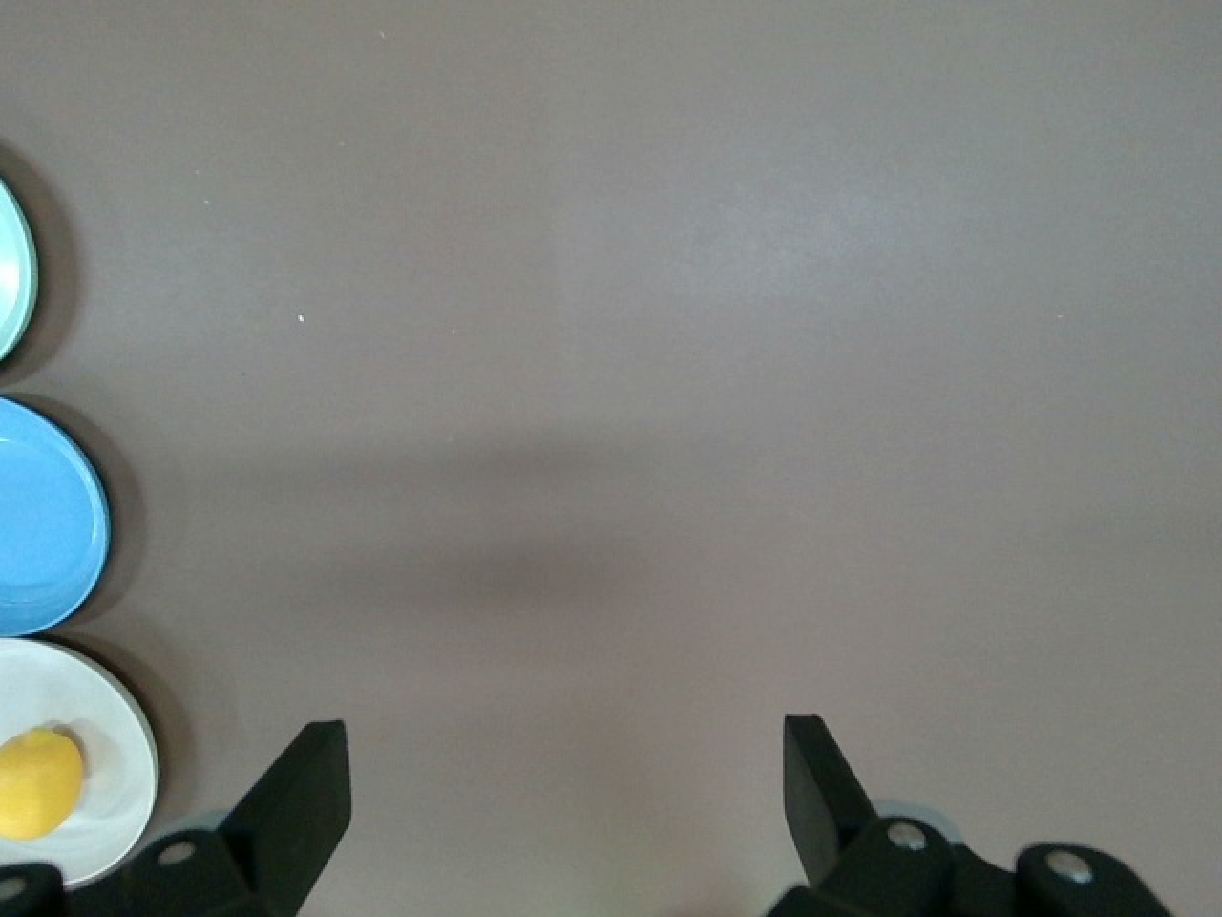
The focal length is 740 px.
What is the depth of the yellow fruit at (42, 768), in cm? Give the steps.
Physical size ≈ 8.2 cm
Opposite edges: (42, 728), (42, 835)
Apparent size = 835 - 728 = 107 px
Depth = focal length * physical size / apparent size = 740 * 8.2 / 107 = 56.7 cm
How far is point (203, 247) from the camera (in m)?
0.553
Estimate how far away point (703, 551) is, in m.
0.575
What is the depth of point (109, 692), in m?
0.593
